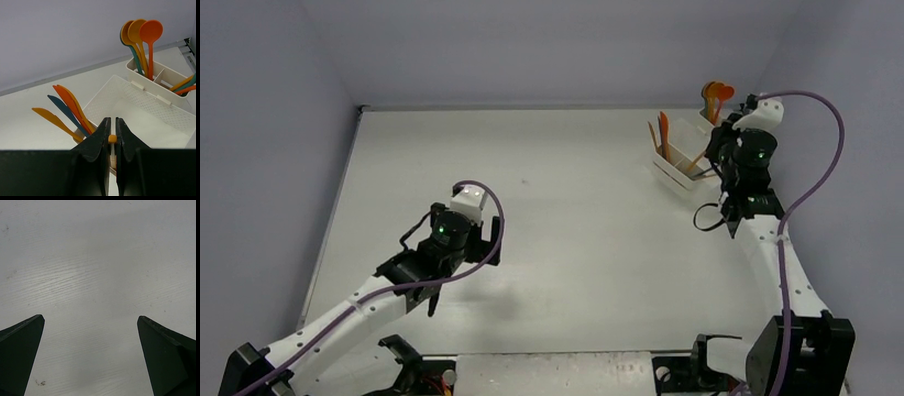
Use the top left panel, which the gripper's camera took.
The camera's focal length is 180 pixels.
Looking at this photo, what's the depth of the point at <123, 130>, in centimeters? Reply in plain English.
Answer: The distance from the camera to the point at <123, 130> is 10.9 centimeters.
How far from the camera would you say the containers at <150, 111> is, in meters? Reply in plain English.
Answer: The containers at <150, 111> appears at a camera distance of 0.405 meters.
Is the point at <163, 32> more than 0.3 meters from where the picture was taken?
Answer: yes
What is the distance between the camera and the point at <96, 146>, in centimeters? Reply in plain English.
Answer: The estimated depth of the point at <96, 146> from the camera is 8.5 centimeters.
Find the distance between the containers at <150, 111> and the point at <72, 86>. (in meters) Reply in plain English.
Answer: Measured point to point, the containers at <150, 111> and the point at <72, 86> are 0.248 meters apart.
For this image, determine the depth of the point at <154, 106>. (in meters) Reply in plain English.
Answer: The depth of the point at <154, 106> is 0.368 meters.
